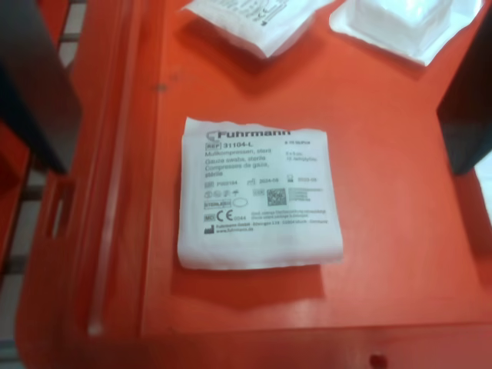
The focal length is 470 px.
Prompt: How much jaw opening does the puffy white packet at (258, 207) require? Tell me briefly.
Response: Somewhere near 69 mm.

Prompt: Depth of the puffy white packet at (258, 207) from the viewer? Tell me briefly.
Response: Around 206 mm.

